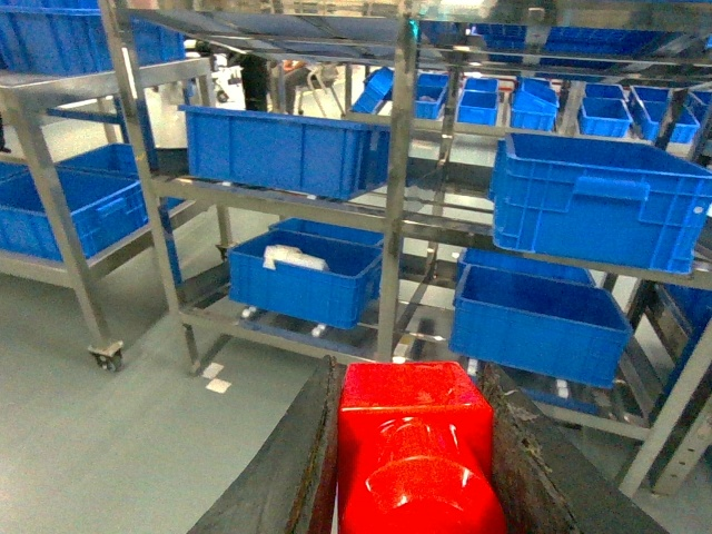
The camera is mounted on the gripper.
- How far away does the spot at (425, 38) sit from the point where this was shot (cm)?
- The depth is 94.8cm.
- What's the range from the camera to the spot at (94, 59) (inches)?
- Looks like 50.3in.
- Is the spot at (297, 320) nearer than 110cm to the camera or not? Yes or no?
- no
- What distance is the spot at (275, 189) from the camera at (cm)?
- It's roughly 112.3cm from the lens.
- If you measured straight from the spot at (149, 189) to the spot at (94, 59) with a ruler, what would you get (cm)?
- Looks like 47.8cm.
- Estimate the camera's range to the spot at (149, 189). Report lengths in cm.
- Roughly 114.4cm.
